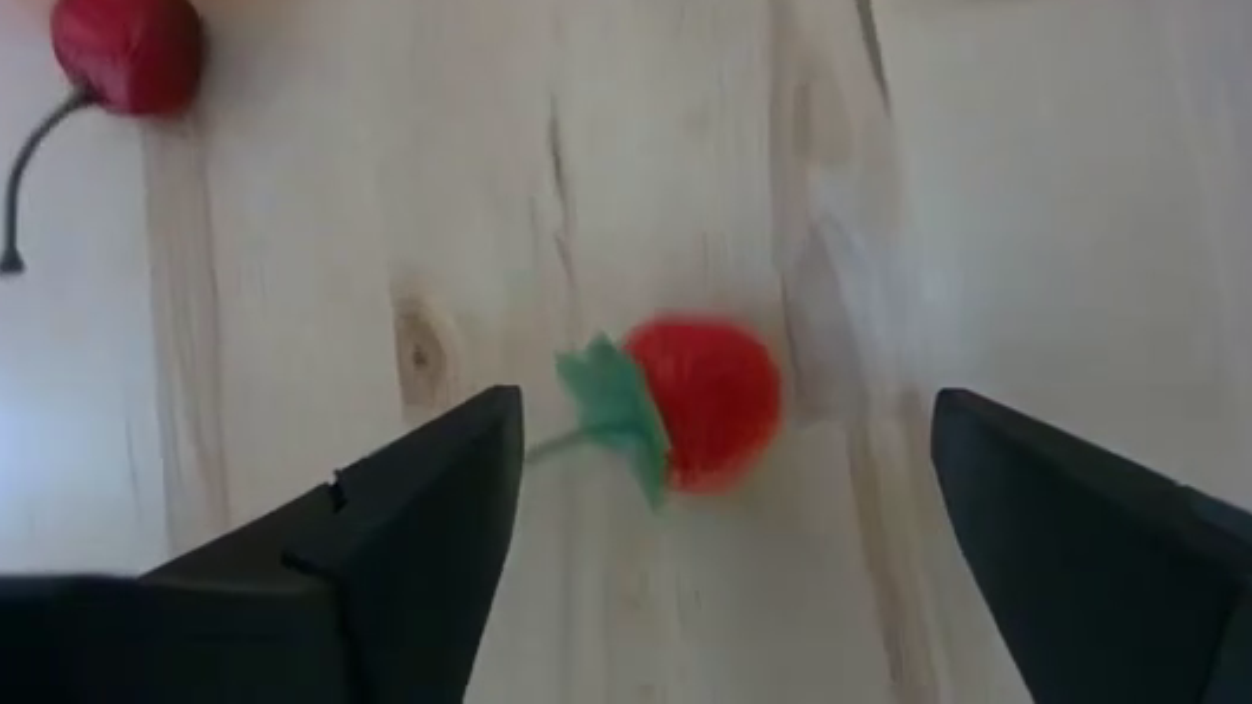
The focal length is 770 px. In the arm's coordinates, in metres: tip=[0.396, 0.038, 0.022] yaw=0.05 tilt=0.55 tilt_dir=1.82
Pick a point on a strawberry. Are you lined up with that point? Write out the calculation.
Strawberry: at (698, 402)
Spot straight below the gripper: (731, 420)
Offset right in the picture ≈ -0.005 m
Offset up in the picture ≈ 0.002 m
Picture right, in the arm's axes = (cos(yaw), sin(yaw)) = (cos(0.05), sin(0.05)) = (0.999, 0.050)
Picture up, in the arm's axes = (-sin(yaw), cos(yaw)) = (-0.050, 0.999)
Move = offset right · picture right + offset up · picture up = -0.005 · (0.999, 0.050) + 0.002 · (-0.050, 0.999) = (-0.005, 0.002) m
New position = tip + move = (0.396, 0.038) + (-0.005, 0.002) = (0.391, 0.040) m
Distance to move = √((-0.005)² + 0.002²) = 0.005 m
Lined up (within 0.02 m)? 0.005 < 0.02, so yes
